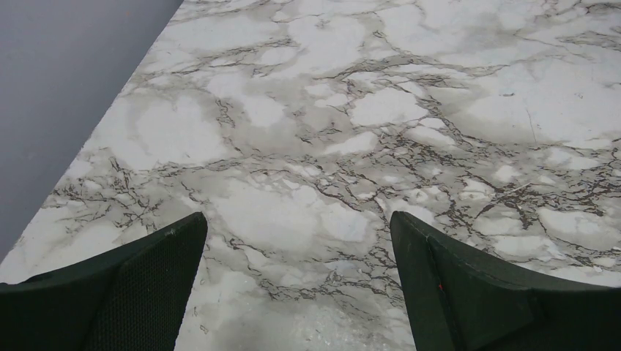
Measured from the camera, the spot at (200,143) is 0.263 meters away.
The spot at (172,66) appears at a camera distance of 0.327 meters.
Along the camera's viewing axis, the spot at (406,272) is 0.129 meters out.
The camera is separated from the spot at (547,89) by 0.236 meters.
